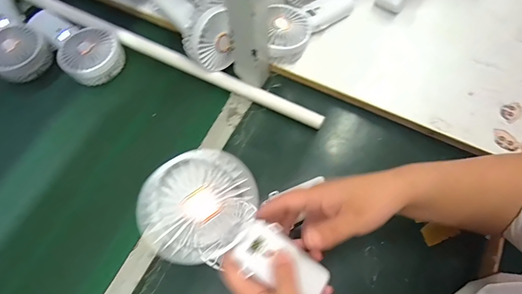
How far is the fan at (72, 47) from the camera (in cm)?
53.2
